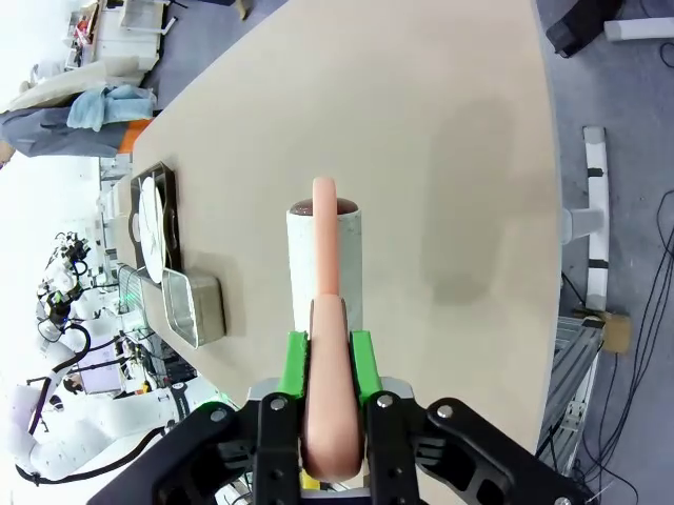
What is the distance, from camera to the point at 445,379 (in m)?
0.300

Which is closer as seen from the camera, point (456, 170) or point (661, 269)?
point (456, 170)

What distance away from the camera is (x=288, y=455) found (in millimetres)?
84

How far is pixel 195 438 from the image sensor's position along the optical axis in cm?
8.9

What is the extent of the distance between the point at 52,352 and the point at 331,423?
4.179ft

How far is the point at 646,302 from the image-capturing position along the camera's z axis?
2.509ft

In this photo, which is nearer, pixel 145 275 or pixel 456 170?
pixel 456 170

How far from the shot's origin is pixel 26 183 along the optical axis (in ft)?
10.964

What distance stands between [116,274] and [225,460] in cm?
415.6

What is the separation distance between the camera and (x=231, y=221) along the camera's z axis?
555mm

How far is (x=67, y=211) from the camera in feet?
12.360

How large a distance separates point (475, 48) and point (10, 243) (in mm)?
4925

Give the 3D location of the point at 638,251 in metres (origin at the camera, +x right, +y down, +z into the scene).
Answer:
(0.777, -0.018, 0.772)

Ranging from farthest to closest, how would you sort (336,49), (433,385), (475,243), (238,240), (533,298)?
(238,240), (336,49), (433,385), (475,243), (533,298)

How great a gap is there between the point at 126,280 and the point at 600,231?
2617mm

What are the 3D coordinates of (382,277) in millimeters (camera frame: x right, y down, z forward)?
(39, 16, 341)

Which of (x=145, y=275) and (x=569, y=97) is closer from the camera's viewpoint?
(x=569, y=97)

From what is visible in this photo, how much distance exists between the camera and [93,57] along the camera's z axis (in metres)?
3.015

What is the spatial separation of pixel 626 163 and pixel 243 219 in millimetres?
933

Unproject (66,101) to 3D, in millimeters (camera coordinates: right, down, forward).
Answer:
(-1205, -698, 1280)

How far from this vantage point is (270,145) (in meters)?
0.454

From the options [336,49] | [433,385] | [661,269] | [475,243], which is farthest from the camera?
[661,269]

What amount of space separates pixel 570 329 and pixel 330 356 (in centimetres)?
91.8
